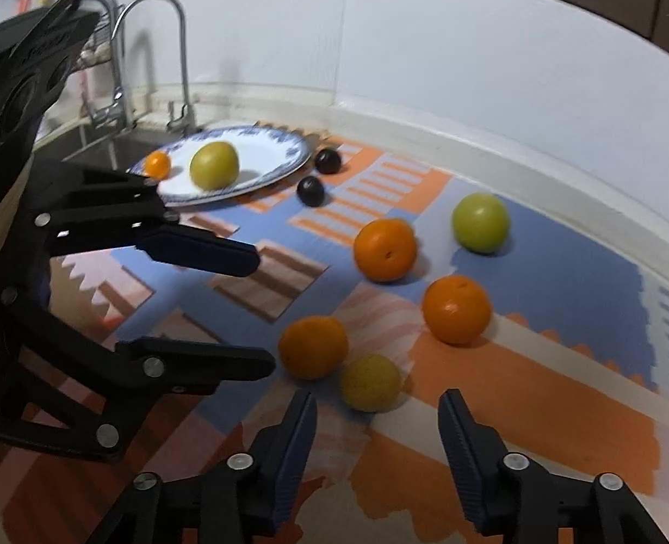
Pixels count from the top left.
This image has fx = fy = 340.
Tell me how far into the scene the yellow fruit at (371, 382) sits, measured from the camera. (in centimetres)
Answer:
14.1 cm
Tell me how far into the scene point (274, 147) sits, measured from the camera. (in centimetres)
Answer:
38.5 cm
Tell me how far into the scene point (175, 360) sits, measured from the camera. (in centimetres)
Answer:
10.2 cm
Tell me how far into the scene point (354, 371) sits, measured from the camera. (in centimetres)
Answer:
14.6 cm
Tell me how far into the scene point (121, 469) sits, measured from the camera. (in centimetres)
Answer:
11.9 cm
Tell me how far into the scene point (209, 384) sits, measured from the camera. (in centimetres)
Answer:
10.8 cm
